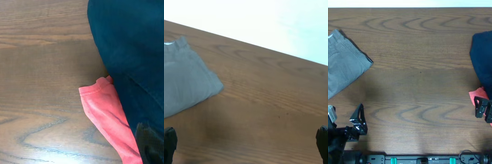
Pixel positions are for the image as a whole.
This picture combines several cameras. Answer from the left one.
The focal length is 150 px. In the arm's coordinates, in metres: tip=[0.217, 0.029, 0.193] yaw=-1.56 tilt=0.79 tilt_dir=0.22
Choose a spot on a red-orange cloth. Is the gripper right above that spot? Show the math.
Red-orange cloth: pixel (109, 119)
Going straight down, the gripper lands at: (84, 134)
Gap right in the picture ≈ 0.046 m
Gap up in the picture ≈ 0.028 m
Picture right, in the arm's axes = (cos(yaw), sin(yaw)) = (cos(-1.56), sin(-1.56)) = (0.011, -1.000)
Picture up, in the arm's axes = (-sin(yaw), cos(yaw)) = (1.000, 0.011)
Move = gap right * picture right + gap up * picture up = 0.046 * (0.011, -1.000) + 0.028 * (1.000, 0.011) = (0.029, -0.046) m
New position = tip + move = (0.217, 0.029) + (0.029, -0.046) = (0.246, -0.017) m
Length of the move = sqrt(0.029^2 + (-0.046)^2) = 0.054 m
Lined up (within 0.02 m)? 0.054 >= 0.02, so no
